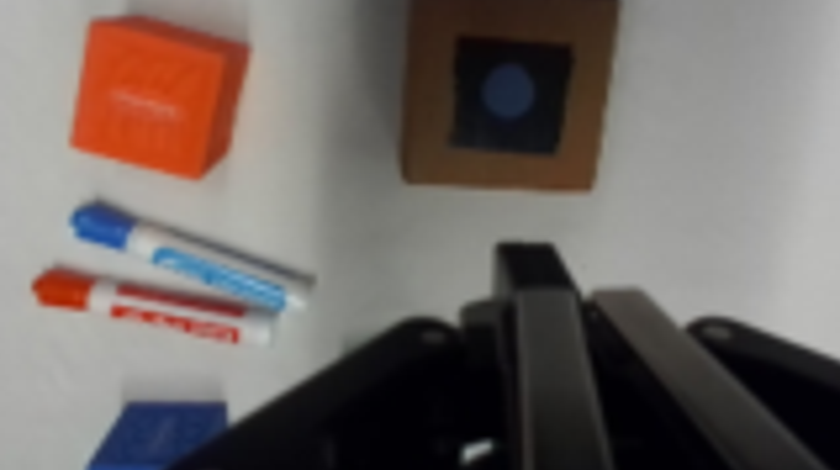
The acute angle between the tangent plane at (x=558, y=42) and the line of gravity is 89°.
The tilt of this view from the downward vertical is 19°.
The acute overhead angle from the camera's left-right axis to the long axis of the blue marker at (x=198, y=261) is 24°.
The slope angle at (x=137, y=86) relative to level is 1°.
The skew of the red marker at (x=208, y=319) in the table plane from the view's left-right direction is 14°.
